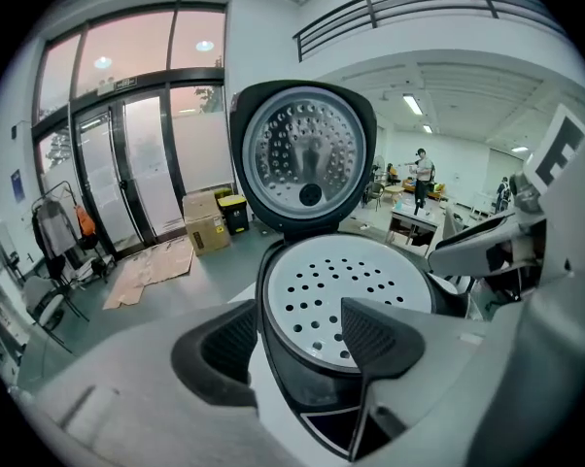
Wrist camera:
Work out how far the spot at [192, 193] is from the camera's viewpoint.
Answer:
The spot at [192, 193] sits about 2.1 metres away.
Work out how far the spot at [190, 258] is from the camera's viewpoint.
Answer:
The spot at [190, 258] sits about 1.7 metres away.
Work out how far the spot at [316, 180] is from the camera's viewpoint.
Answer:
The spot at [316, 180] sits about 0.3 metres away.
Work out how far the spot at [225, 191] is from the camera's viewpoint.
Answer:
The spot at [225, 191] sits about 2.5 metres away.
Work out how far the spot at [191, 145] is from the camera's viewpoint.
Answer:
The spot at [191, 145] sits about 1.8 metres away.
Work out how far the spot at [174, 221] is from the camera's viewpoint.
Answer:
The spot at [174, 221] sits about 2.1 metres away.
